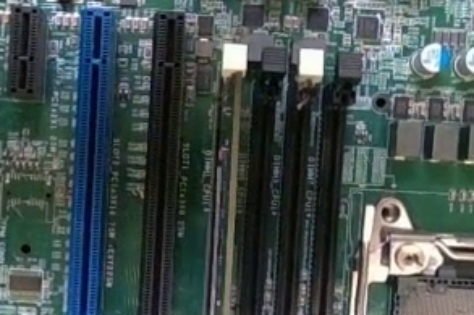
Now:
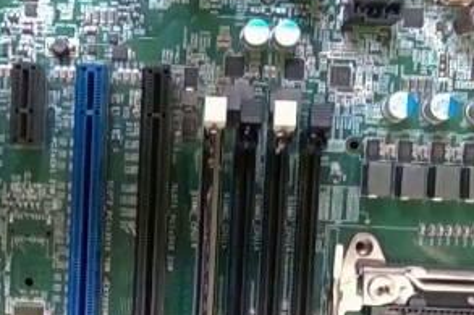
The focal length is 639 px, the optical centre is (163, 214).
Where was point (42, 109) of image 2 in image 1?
[43, 57]
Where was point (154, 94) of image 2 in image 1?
[167, 42]
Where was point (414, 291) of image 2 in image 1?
[444, 261]
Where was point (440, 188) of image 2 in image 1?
[473, 149]
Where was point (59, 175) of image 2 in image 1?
[60, 132]
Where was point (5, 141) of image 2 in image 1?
[2, 94]
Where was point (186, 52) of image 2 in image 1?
out of view
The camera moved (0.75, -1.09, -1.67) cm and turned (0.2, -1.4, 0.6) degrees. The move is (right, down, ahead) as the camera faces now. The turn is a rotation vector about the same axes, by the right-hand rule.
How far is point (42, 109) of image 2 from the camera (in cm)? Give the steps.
Match in image 1: (43, 57)
Lens distortion: small
Without the rotation = (43, 57) rotated by (-0.2, 1.4, -0.6) degrees = (58, 61)
Disparity in y = 61 - 109 = -48 px
Pixels from centre = 61 - 214 = -153 px
Depth = (focal length * move down - pixels from centre * move ahead) / disparity = (639 * (-1.09) - (-153) * (-1.67)) / (-48) = (-696.51 - 255.51) / (-48) = -952.02 / (-48) = 19.8 cm
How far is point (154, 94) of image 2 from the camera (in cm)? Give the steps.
Match in image 1: (167, 42)
Lens distortion: small
Without the rotation = (167, 42) rotated by (-0.2, 1.4, -0.6) degrees = (181, 44)
Disparity in y = 44 - 94 = -50 px
Pixels from centre = 44 - 214 = -170 px
Depth = (focal length * move down - pixels from centre * move ahead) / disparity = (639 * (-1.09) - (-170) * (-1.67)) / (-50) = (-696.51 - 283.9) / (-50) = -980.41 / (-50) = 19.6 cm
